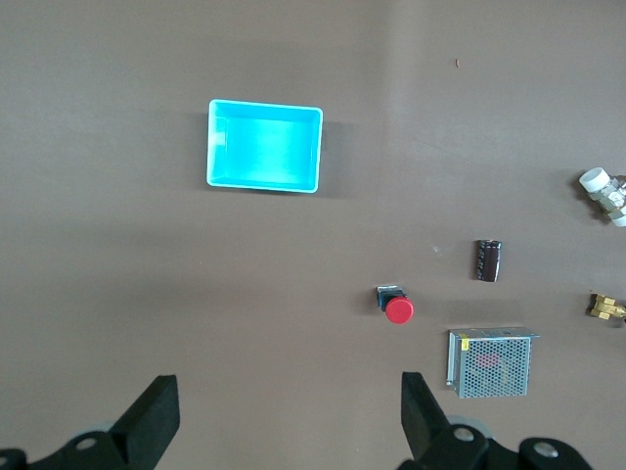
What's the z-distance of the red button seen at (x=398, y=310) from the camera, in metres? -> 0.52
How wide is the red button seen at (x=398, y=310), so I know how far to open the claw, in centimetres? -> 4
